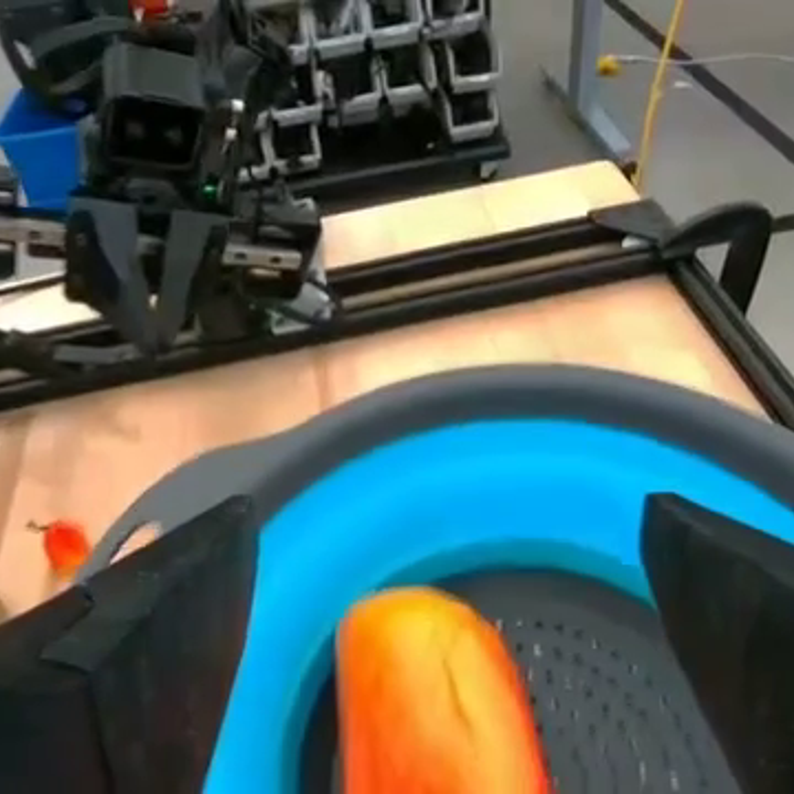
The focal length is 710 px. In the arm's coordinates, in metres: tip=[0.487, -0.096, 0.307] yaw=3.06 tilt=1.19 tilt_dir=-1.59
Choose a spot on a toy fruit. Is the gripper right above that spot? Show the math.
Toy fruit: pixel (431, 695)
Going straight down, the gripper lands at: (478, 757)
Error right in the picture: about -0.010 m
Error up in the picture: about 0.016 m
Picture right, in the arm's axes = (cos(yaw), sin(yaw)) = (cos(3.06), sin(3.06)) = (-0.997, 0.082)
Picture up, in the arm's axes = (-sin(yaw), cos(yaw)) = (-0.082, -0.997)
Move = error right * picture right + error up * picture up = -0.010 * (-0.997, 0.082) + 0.016 * (-0.082, -0.997) = (0.009, -0.017) m
Goal = tip + move = (0.487, -0.096) + (0.009, -0.017) = (0.496, -0.113) m
Length of the move = sqrt(0.009^2 + (-0.017)^2) = 0.019 m
Lined up (within 0.02 m)? 0.019 < 0.02, so yes
